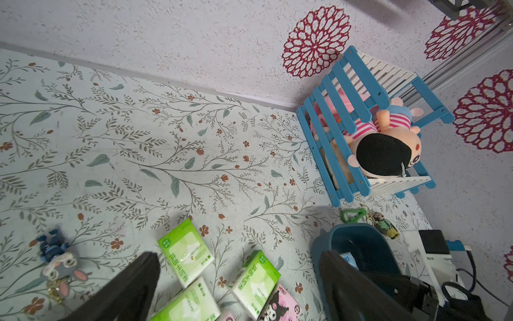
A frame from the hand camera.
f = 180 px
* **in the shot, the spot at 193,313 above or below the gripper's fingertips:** below
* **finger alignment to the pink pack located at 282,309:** 6 cm to the right, then 24 cm down
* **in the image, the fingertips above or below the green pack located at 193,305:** above
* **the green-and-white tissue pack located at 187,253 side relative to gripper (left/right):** left
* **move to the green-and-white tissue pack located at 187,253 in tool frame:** 8 cm to the left, then 15 cm down, then 12 cm forward
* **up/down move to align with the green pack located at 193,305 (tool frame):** 19 cm down
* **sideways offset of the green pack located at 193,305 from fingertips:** 7 cm to the left
